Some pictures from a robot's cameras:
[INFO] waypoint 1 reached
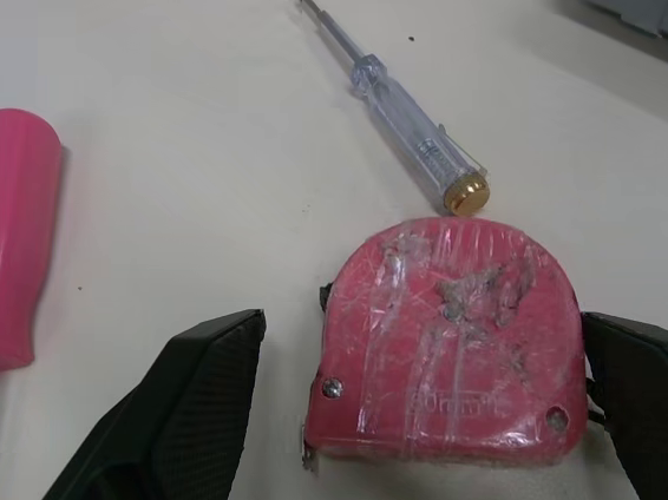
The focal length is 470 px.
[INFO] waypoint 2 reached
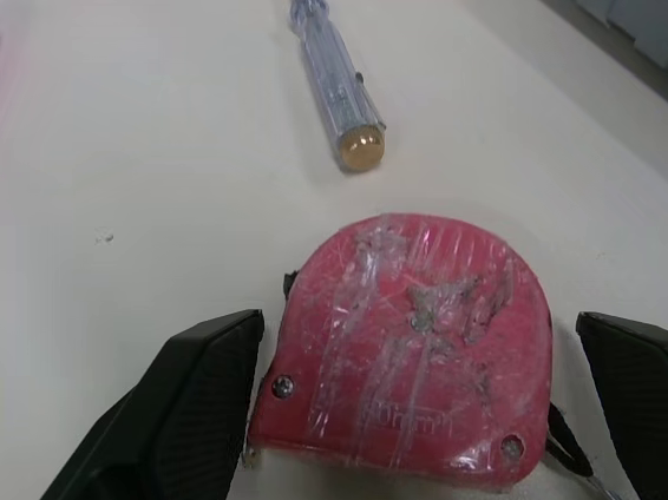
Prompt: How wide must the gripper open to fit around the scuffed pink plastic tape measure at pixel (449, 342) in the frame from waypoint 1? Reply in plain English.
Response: My estimate is 5.1 centimeters.

